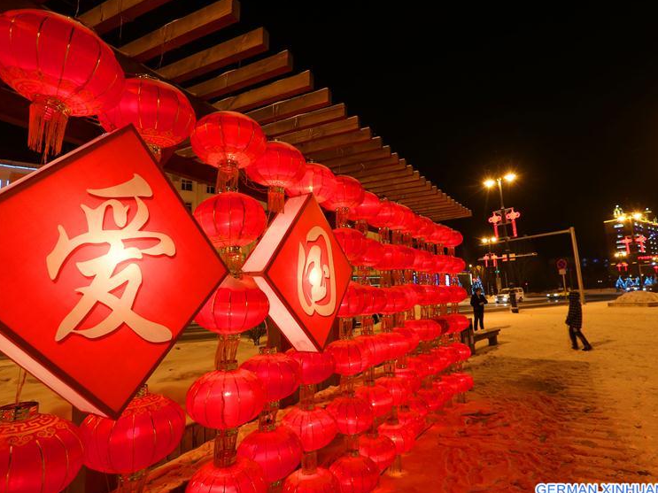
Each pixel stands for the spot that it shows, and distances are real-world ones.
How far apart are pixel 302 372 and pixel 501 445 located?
3.60 metres

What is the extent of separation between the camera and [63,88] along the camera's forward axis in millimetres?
1707

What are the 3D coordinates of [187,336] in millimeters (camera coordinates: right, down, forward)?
(-6391, 4072, 15251)

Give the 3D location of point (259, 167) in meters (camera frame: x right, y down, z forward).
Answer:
(-0.60, -0.69, 2.91)

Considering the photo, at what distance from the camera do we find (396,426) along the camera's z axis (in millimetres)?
4445

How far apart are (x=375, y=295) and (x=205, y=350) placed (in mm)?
9457

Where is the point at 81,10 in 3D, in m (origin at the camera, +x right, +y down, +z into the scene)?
(-1.95, -1.87, 2.68)

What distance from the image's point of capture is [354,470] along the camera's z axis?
11.3 ft

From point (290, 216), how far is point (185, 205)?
3.09 ft

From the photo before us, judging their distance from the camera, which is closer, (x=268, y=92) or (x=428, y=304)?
(x=268, y=92)

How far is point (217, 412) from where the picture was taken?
223 centimetres

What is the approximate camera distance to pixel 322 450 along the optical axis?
193 inches

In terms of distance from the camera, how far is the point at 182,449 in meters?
4.58

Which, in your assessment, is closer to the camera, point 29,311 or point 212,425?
point 29,311

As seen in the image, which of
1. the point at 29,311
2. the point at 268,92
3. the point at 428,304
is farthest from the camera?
the point at 428,304

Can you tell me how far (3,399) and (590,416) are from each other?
1048 centimetres

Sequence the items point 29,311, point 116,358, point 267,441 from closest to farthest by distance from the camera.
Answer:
point 29,311
point 116,358
point 267,441

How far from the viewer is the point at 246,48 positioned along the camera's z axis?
9.04 feet

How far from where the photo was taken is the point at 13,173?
2193 centimetres

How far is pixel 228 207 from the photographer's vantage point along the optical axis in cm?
248

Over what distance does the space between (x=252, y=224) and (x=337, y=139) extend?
7.42ft

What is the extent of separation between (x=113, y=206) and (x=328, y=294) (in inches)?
71.0

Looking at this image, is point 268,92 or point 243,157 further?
point 268,92
